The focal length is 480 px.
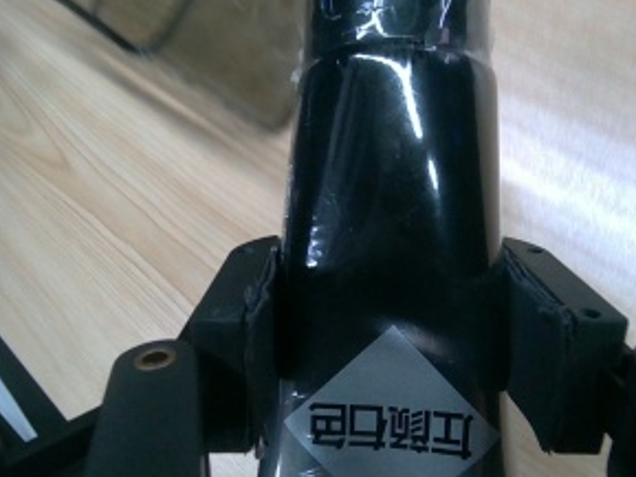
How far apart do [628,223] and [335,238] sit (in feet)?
0.381

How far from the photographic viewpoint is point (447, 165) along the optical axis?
0.274 ft

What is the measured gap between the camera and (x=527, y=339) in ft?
0.263

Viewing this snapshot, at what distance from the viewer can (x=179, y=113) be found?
23.6cm

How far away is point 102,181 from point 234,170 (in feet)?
0.267

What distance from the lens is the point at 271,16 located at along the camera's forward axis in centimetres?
21.5

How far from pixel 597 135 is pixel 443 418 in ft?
0.410

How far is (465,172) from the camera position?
0.277 ft

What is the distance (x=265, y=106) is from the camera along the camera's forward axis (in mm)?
212

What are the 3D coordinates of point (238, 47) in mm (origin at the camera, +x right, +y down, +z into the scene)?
(-35, -87, 220)

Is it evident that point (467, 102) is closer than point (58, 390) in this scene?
Yes

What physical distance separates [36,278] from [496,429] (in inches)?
10.16

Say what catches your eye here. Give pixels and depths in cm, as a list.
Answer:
- glossy black bottle [390,203]: 8.4 cm

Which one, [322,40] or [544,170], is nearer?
[322,40]

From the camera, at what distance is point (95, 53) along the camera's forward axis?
10.52 inches

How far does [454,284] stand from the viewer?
82mm

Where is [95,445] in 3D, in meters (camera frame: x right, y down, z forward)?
(-0.024, 0.023, 0.053)

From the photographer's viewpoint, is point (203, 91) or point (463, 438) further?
point (203, 91)
